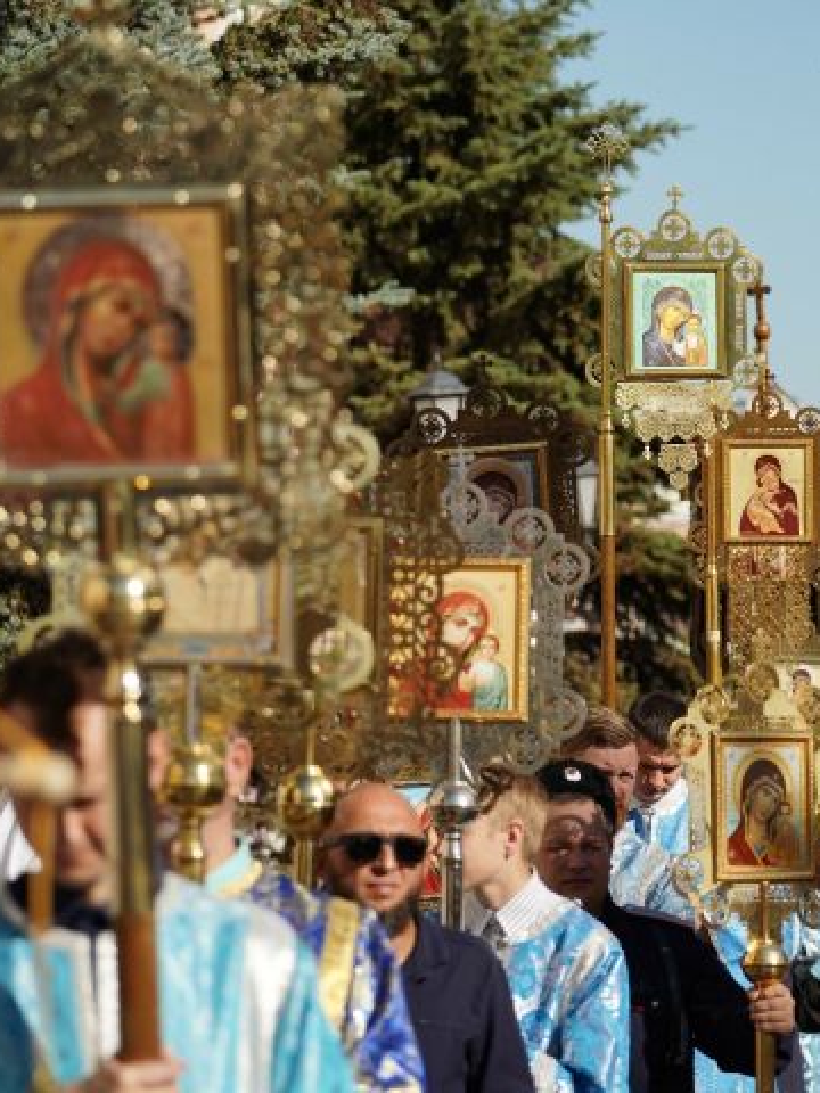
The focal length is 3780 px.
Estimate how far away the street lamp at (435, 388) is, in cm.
1374.2
